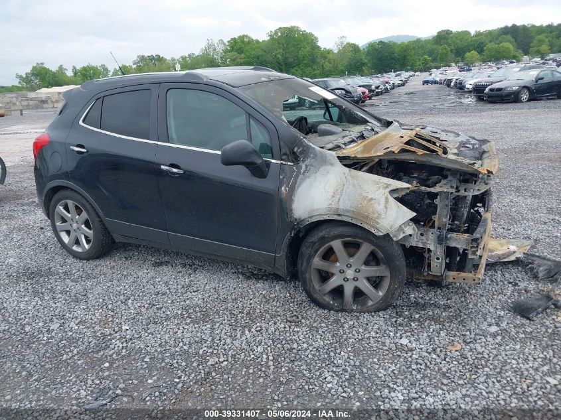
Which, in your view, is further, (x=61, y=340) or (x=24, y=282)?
(x=24, y=282)

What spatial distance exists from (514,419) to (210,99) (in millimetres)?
3102

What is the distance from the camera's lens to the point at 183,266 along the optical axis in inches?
176

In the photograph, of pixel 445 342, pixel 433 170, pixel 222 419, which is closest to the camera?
pixel 222 419

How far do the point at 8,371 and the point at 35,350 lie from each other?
0.78 feet

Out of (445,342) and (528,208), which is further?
(528,208)

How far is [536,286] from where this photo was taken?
3674 mm

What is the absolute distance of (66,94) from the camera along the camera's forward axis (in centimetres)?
463

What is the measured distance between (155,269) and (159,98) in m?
1.71

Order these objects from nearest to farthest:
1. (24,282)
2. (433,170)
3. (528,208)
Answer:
(433,170) < (24,282) < (528,208)

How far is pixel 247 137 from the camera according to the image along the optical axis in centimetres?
356

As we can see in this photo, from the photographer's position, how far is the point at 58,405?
2697 millimetres

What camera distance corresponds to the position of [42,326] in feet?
11.7

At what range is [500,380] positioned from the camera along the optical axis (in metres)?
2.65

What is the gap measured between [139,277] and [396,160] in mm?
2678

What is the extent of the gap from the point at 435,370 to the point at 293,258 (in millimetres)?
1401

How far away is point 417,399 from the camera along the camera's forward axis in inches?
101

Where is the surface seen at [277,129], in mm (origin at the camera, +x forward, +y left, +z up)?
(3469, 21, 645)

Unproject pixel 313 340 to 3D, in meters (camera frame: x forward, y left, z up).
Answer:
(3.16, -0.24, -0.95)

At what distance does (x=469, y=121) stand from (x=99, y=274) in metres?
13.1

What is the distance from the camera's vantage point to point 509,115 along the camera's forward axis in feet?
49.3

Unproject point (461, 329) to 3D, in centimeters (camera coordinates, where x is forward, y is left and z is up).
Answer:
(318, -132, -87)
